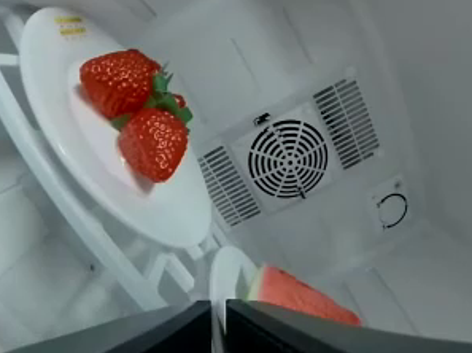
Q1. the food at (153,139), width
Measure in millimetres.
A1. 29 mm

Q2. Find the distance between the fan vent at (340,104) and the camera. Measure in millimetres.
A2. 208 mm

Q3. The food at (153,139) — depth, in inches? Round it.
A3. 4 in

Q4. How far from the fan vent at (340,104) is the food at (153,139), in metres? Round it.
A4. 0.19 m

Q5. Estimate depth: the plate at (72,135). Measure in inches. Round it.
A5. 3 in

